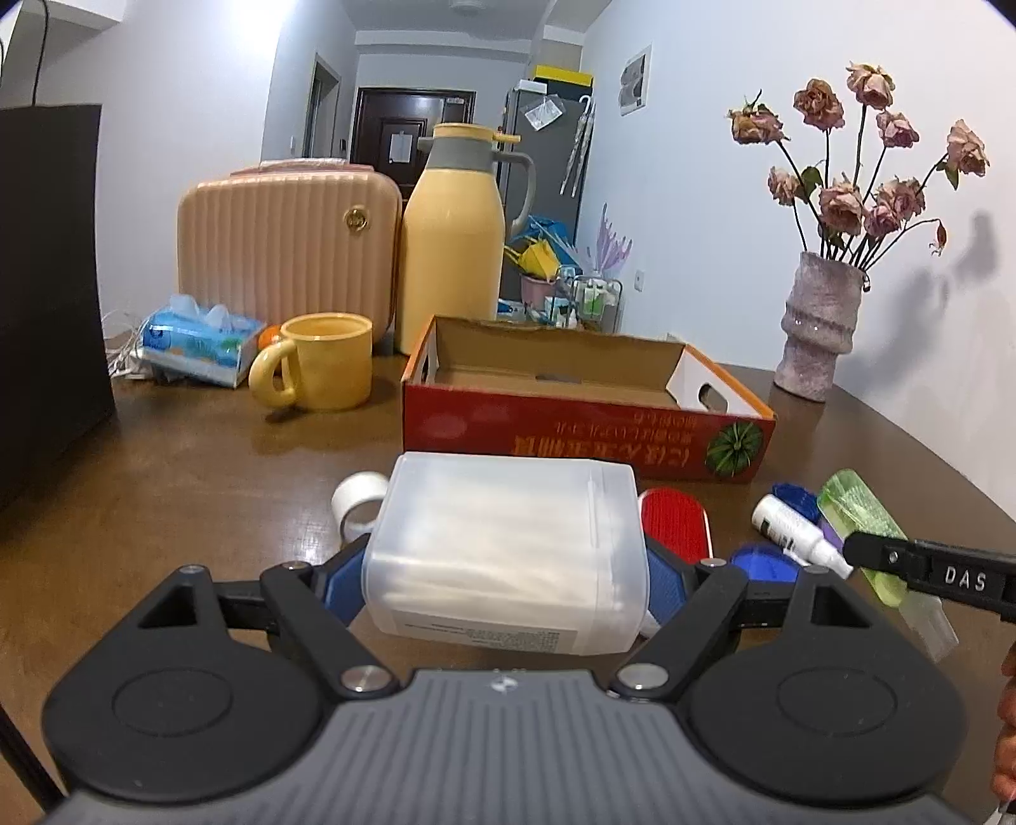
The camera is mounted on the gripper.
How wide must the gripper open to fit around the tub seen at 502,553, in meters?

0.075

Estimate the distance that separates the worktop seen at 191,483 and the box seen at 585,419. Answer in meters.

0.313

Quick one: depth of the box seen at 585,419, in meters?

0.362

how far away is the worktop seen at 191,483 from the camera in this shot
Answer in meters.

0.308

